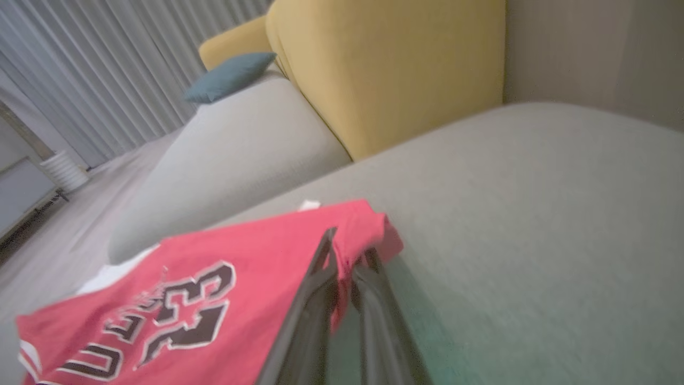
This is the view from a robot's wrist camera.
The distance from the camera to the point at column 523, row 183 is 0.24 meters.
The point at column 153, row 283 sits deeper in the scene than the point at column 535, row 340, by 0.12 meters.
The nearer to the camera, of the point at column 91, row 30 and the point at column 132, row 125, is the point at column 91, row 30.
The segment joining the point at column 556, row 229 and the point at column 535, row 340 has a length of 0.09 meters.
Of the point at column 169, row 67 and the point at column 556, row 229, the one sitting further away is the point at column 169, row 67.
The actual distance between the point at column 523, row 183 and the point at column 132, row 125 is close to 4.09 meters.
